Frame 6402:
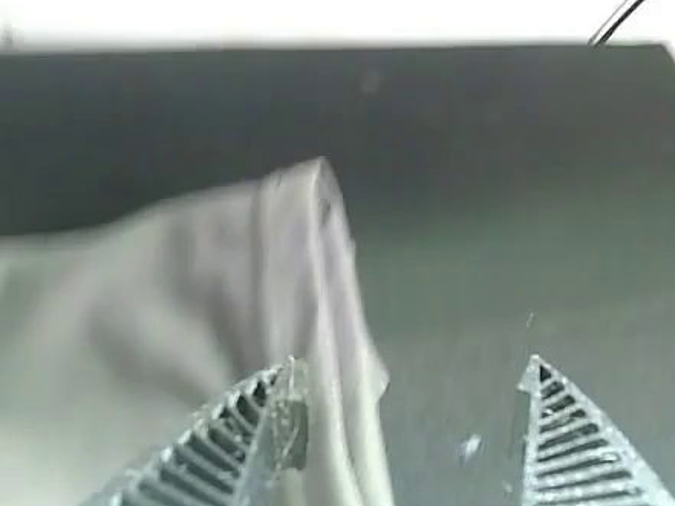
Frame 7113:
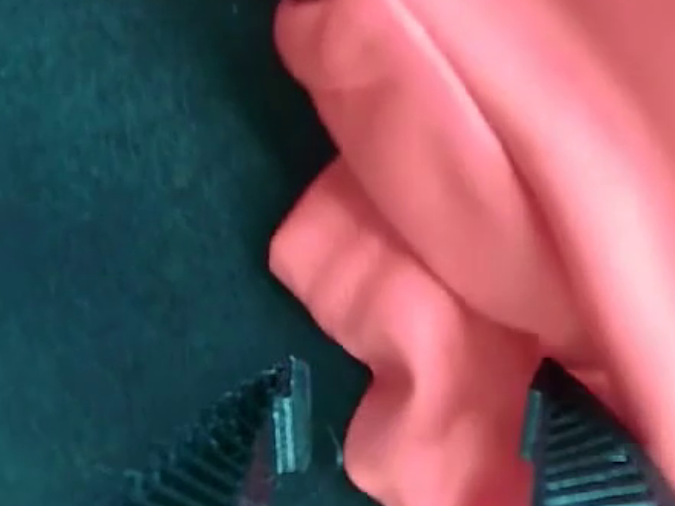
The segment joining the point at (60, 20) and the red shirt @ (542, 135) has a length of 86 millimetres.
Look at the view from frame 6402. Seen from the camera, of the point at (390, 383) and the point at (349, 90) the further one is the point at (349, 90).
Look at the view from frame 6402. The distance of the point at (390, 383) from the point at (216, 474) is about 193 millimetres.
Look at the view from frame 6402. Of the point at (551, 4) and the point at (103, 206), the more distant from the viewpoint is the point at (551, 4).
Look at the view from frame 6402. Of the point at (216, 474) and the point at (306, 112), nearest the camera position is the point at (216, 474).
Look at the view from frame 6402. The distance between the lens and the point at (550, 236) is 319 millimetres.
